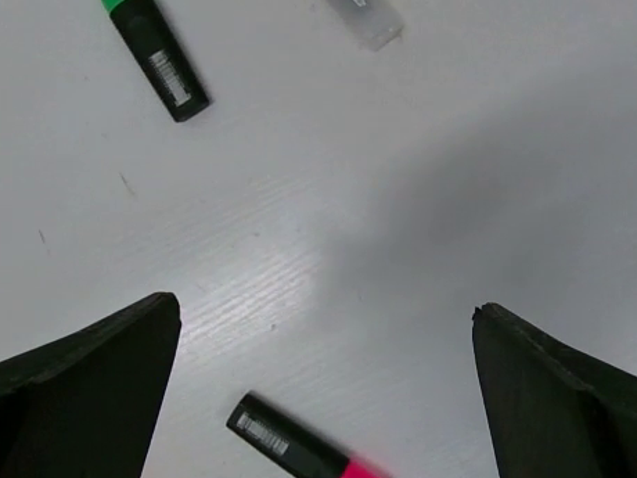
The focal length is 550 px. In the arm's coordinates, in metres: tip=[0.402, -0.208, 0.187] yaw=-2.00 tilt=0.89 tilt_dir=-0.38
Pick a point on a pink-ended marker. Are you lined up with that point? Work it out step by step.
Pink-ended marker: pixel (313, 462)
Spot straight below the gripper: (355, 280)
Offset right in the picture ≈ -0.023 m
Offset up in the picture ≈ -0.104 m
Picture right, in the arm's axes = (cos(yaw), sin(yaw)) = (cos(-2.00), sin(-2.00)) = (-0.416, -0.909)
Picture up, in the arm's axes = (-sin(yaw), cos(yaw)) = (0.909, -0.416)
Move = offset right * picture right + offset up * picture up = -0.023 * (-0.416, -0.909) + (-0.104) * (0.909, -0.416) = (-0.085, 0.064) m
Target = tip + move = (0.402, -0.208) + (-0.085, 0.064) = (0.317, -0.144) m
Distance to move = sqrt((-0.085)^2 + 0.064^2) = 0.106 m
Lined up (within 0.02 m)? 0.106 >= 0.02, so no
